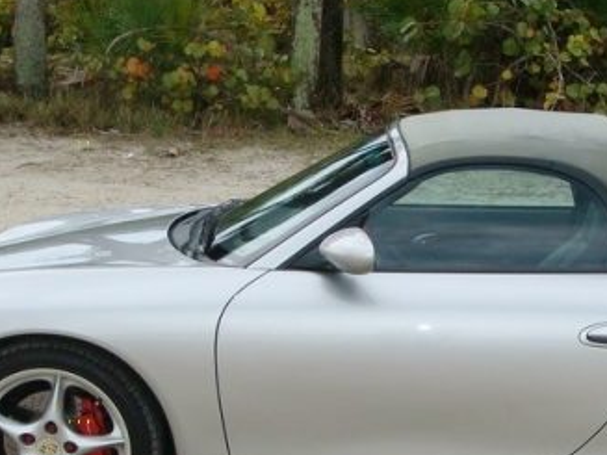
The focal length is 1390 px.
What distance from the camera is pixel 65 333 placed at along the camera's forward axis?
413cm

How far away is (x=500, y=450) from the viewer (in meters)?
4.02

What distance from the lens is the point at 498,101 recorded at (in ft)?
43.2

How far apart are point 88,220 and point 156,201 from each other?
567 cm

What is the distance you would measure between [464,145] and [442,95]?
9.38 m

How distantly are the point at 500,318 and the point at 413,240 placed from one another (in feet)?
1.28

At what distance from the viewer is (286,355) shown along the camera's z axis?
4.04 metres

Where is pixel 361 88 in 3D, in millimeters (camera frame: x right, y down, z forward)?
(602, -1436, 14548)

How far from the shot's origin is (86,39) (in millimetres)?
14103

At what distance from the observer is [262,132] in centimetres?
1346

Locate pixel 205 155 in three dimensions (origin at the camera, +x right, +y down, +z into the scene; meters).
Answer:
(-0.87, -0.64, 12.63)

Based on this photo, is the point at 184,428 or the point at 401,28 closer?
the point at 184,428

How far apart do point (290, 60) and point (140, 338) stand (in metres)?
10.4

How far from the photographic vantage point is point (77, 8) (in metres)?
14.6

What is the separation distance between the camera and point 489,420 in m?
3.99

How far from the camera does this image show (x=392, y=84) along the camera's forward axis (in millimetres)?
14322

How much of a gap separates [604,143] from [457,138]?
48cm

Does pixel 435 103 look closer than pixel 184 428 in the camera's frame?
No

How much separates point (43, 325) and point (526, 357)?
141cm

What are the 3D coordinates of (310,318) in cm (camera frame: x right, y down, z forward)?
(2, 26, 406)

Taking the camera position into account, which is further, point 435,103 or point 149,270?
point 435,103
